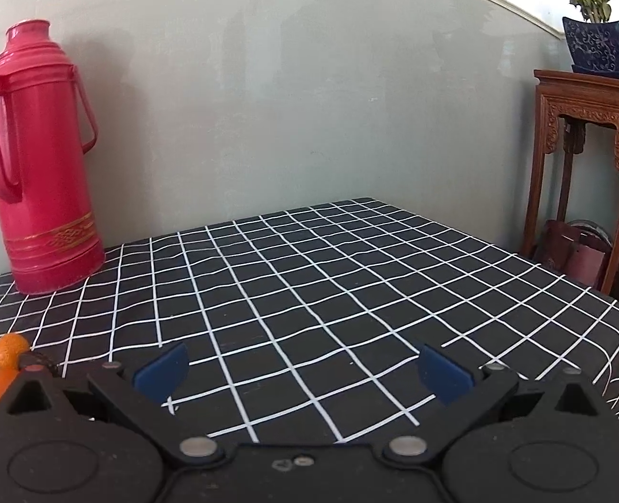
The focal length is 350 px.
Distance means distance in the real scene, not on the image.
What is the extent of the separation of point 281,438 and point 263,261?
263mm

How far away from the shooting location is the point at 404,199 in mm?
749

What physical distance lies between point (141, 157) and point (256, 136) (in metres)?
0.194

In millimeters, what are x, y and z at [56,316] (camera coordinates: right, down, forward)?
(-274, 69, 309)

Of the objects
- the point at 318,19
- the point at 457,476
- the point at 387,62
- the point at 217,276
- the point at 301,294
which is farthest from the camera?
the point at 387,62

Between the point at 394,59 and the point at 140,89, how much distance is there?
48.8 centimetres

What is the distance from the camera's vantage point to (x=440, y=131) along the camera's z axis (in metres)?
0.740

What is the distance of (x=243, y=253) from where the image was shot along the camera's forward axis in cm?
45.2

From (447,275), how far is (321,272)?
139 mm

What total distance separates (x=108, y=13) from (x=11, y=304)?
448mm

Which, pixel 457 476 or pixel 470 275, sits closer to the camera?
pixel 457 476

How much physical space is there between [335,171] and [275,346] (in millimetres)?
450

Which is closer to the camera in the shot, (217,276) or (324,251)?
(217,276)

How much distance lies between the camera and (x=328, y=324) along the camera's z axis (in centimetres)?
29.7

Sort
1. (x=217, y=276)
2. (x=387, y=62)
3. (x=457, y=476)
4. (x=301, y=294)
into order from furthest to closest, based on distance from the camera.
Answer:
(x=387, y=62), (x=217, y=276), (x=301, y=294), (x=457, y=476)

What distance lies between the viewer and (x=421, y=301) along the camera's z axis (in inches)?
12.70

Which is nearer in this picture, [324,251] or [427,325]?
[427,325]

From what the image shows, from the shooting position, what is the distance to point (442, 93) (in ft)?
2.339

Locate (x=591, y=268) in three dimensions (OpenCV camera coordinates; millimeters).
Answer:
(712, 37, 687)

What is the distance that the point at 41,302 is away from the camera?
334mm

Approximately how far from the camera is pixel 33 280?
347mm

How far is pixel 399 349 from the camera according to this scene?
259 millimetres

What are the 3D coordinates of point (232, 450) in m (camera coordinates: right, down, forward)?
(-0.013, 0.035, 0.054)
